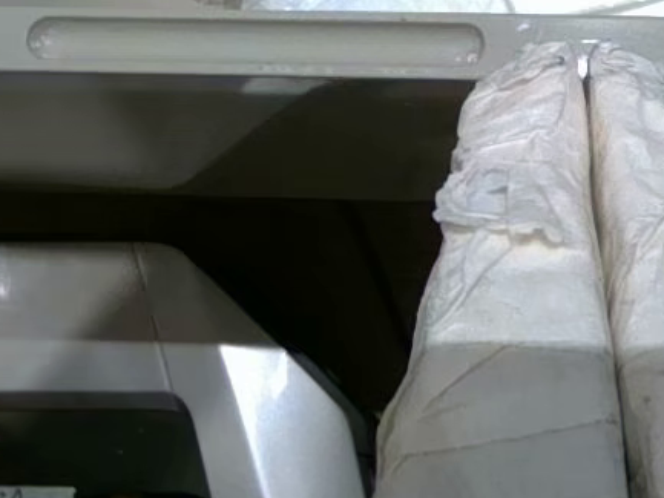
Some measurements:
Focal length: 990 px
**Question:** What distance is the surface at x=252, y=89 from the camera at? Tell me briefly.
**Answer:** Approximately 28.0 centimeters.

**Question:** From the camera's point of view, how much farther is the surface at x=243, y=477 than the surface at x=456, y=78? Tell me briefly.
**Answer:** Something like 32.0 centimeters.

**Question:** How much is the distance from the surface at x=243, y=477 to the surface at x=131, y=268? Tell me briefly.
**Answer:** Roughly 14.4 centimeters.

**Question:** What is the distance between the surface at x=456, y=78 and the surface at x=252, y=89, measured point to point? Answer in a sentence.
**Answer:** My estimate is 5.9 centimeters.

